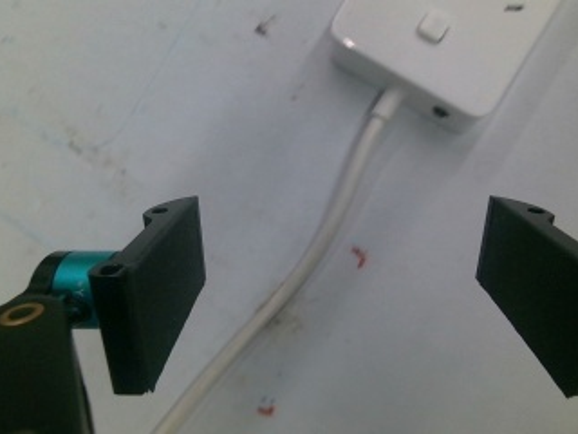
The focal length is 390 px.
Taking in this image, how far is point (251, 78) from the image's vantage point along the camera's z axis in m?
0.218

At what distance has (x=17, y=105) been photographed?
23.4 cm

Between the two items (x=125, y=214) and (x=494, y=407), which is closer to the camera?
(x=494, y=407)

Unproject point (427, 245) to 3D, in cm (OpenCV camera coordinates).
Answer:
(7.3, 1.5, 20.2)

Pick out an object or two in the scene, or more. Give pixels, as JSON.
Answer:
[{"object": "cord", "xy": [322, 235]}]

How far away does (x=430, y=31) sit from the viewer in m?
0.178

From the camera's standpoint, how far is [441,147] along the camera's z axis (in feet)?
0.668

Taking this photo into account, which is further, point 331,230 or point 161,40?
point 161,40

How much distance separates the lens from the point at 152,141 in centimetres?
22.3

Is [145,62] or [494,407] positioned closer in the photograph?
[494,407]

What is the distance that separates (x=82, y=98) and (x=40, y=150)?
3.9 cm

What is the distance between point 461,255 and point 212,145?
146mm

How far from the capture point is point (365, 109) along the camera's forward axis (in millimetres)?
210

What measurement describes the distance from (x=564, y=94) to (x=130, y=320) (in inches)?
9.04

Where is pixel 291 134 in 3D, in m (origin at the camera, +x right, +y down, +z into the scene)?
(0.002, -0.045, 0.214)

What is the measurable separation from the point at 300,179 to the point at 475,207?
0.093 meters

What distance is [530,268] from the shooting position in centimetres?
8.7

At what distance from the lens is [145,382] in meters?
0.077
